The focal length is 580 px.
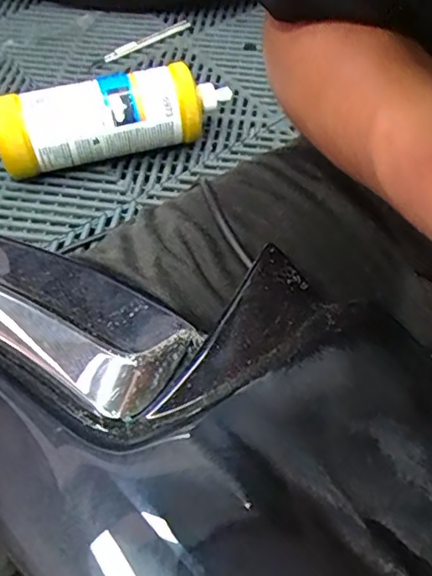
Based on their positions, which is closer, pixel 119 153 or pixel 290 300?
pixel 290 300

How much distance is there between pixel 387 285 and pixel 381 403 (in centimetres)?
13.7

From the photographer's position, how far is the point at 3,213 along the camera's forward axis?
0.587m

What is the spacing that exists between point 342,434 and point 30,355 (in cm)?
16.5

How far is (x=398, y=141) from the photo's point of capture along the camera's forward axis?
0.233m

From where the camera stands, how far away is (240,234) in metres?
0.396

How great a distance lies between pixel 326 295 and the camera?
404mm

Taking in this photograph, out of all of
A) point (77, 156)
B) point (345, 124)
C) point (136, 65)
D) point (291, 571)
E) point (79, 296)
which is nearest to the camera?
point (291, 571)

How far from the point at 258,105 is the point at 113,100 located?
0.189m

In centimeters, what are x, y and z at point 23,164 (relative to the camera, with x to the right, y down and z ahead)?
(-19.2, -12.3, 57.1)

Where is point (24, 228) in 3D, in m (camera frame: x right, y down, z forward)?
(-0.194, -0.060, 0.584)

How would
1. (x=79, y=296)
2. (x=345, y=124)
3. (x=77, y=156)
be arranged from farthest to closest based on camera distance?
(x=77, y=156) → (x=79, y=296) → (x=345, y=124)

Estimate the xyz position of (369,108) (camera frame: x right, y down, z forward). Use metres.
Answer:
(0.069, -0.080, 0.254)

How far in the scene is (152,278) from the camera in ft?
1.176

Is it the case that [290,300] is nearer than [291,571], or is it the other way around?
[291,571]

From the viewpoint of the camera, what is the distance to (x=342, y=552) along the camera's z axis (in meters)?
0.239

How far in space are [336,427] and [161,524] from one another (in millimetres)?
95

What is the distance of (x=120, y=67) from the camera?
720 mm

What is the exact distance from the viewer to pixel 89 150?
0.582 metres

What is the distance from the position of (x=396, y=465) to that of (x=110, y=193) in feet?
1.409

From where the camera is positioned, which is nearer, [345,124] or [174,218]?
[345,124]

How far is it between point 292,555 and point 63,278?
0.687ft

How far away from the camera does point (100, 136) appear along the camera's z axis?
573mm
